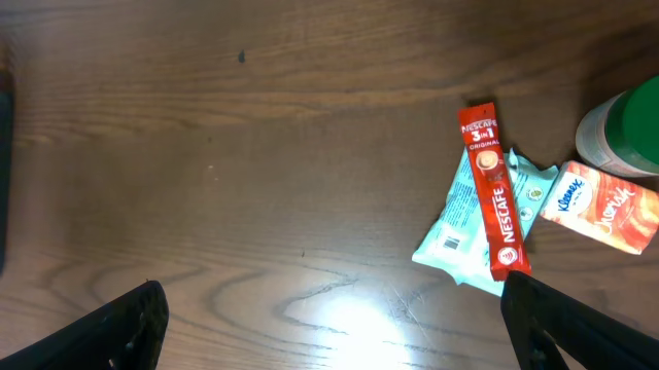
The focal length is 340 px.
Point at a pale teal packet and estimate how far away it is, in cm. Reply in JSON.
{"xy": [464, 242], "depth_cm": 30.2}
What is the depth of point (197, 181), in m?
0.427
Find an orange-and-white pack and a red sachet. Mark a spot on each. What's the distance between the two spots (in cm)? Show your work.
Orange-and-white pack: pixel (608, 206), depth: about 26.7 cm
Red sachet: pixel (492, 190), depth: about 28.8 cm
Difference in the image plane: about 8.4 cm
Depth difference = 28.8 - 26.7 = 2.1 cm
Total distance = sqrt(difference in the image plane^2 + depth difference^2) = sqrt(8.4^2 + 2.1^2) = 8.7 cm
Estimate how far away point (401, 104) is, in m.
0.350
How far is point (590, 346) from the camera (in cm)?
6.4
